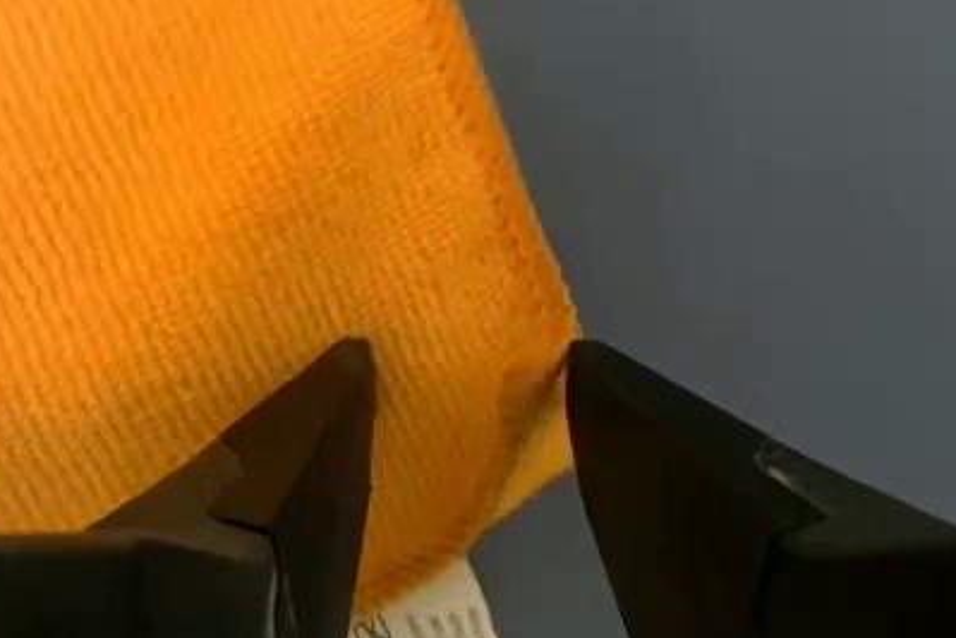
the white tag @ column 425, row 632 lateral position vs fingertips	0.005 m to the left
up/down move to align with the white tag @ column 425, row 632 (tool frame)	0.041 m down
